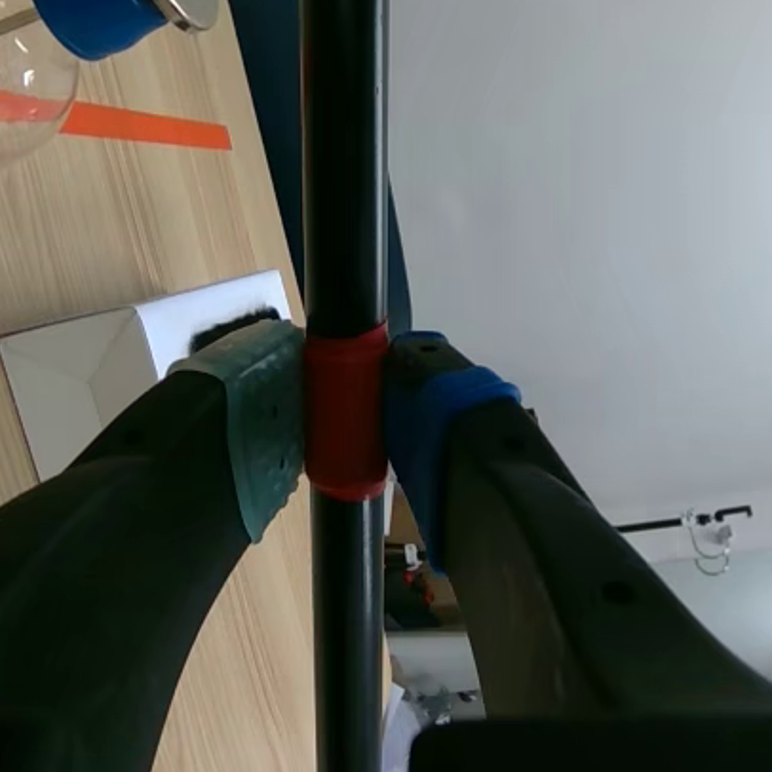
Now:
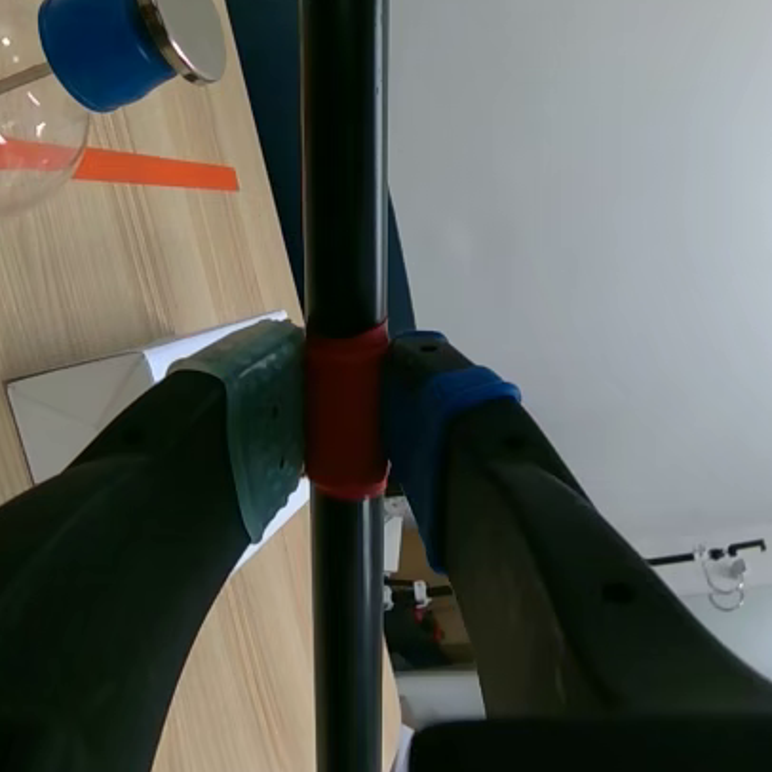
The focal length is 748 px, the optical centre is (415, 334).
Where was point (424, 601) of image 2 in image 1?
[415, 564]
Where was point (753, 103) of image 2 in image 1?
[753, 68]
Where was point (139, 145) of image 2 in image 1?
[129, 99]
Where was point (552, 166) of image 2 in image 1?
[549, 130]
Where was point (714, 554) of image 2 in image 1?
[701, 519]
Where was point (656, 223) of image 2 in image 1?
[653, 189]
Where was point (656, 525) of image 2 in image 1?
[645, 491]
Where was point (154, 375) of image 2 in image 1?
[146, 331]
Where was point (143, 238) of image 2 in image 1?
[134, 195]
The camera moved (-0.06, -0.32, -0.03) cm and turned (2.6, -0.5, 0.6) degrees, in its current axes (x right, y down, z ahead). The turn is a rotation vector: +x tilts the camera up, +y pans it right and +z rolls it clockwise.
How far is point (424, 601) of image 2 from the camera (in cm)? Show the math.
In image 1: (415, 564)
Lens distortion: small
Without the rotation = (415, 564) rotated by (-2.6, 0.5, -0.6) degrees = (424, 602)
Shift in y = 602 − 601 = 1 px, too small to triangulate
Estimated depth ≈ 193.7 cm
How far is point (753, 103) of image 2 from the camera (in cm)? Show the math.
In image 1: (753, 68)
Lens distortion: small
Without the rotation = (753, 68) rotated by (-2.6, 0.5, -0.6) degrees = (753, 101)
Shift in y = 101 − 103 = -2 px, too small to triangulate
Estimated depth ≈ 139.3 cm
